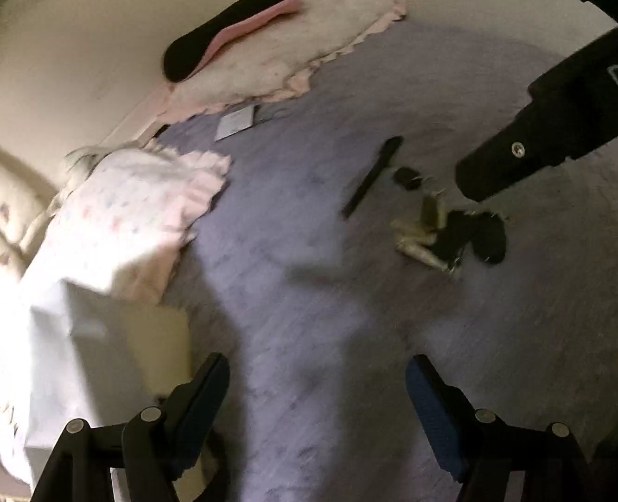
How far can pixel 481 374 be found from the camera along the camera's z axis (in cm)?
17.9

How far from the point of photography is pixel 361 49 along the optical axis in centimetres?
53.2

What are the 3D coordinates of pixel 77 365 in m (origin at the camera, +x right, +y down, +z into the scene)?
(-0.160, 0.072, 0.135)

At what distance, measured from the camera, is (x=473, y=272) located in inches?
8.78

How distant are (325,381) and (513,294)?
0.18m

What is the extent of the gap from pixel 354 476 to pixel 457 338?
5.56 inches

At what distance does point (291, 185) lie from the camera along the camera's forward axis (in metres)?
0.35

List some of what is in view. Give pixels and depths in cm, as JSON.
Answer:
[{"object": "pink-edged cushion", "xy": [303, 63], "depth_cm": 49.7}, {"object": "carpet", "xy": [312, 313], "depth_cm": 25.8}, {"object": "flowered quilt", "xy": [136, 216], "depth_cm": 36.0}, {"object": "white bag", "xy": [80, 359], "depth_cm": 14.1}, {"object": "long black stick", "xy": [372, 176], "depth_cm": 31.2}, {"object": "white card", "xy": [236, 123], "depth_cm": 47.8}]

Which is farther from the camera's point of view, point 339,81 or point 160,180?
point 339,81

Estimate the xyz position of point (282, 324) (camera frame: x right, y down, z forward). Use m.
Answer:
(-0.026, 0.069, 0.262)

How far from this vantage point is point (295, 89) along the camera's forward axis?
47.4 cm

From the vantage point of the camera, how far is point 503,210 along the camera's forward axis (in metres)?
0.24

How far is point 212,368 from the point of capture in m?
0.10

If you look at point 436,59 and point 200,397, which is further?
point 436,59

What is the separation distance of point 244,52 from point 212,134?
7.57 inches

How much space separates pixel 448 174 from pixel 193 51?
1.922ft

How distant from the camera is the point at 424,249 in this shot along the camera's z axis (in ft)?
0.81

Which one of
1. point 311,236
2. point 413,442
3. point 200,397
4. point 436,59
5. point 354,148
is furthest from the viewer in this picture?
point 436,59
